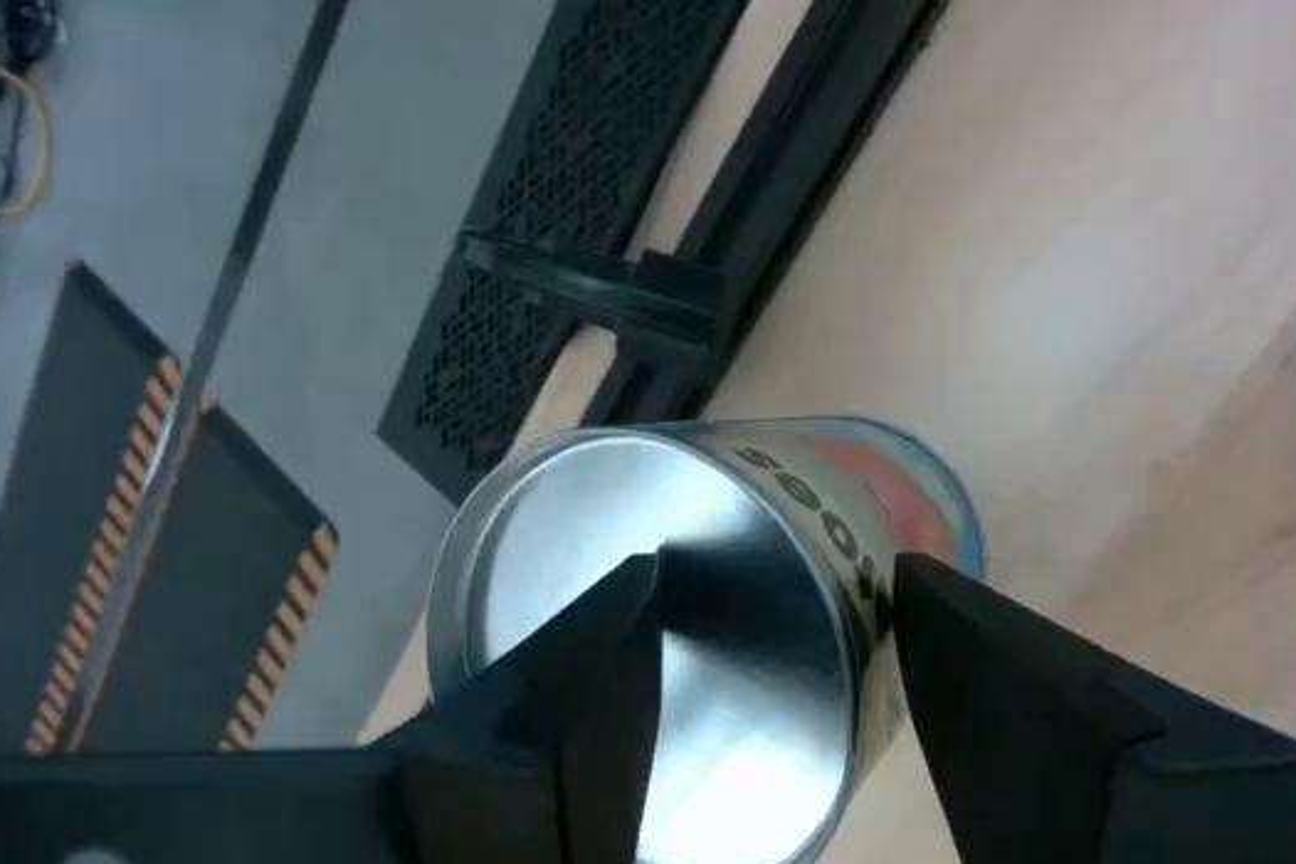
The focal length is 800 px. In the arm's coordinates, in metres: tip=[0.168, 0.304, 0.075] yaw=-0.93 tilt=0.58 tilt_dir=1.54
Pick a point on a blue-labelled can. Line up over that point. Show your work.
Blue-labelled can: pixel (564, 534)
Where the gripper would land: (777, 591)
Offset right in the image ≈ -0.025 m
Offset up in the image ≈ 0.007 m
Image right, in the arm's axes = (cos(yaw), sin(yaw)) = (cos(-0.93), sin(-0.93)) = (0.598, -0.802)
Image up, in the arm's axes = (-sin(yaw), cos(yaw)) = (0.802, 0.598)
Move = offset right × image right + offset up × image up = -0.025 × (0.598, -0.802) + 0.007 × (0.802, 0.598) = (-0.009, 0.024) m
Target = tip + move = (0.168, 0.304) + (-0.009, 0.024) = (0.159, 0.328) m
Length of the move = √((-0.009)² + 0.024²) = 0.026 m
Lined up already (within 0.02 m)? 0.026 ≥ 0.02, so no
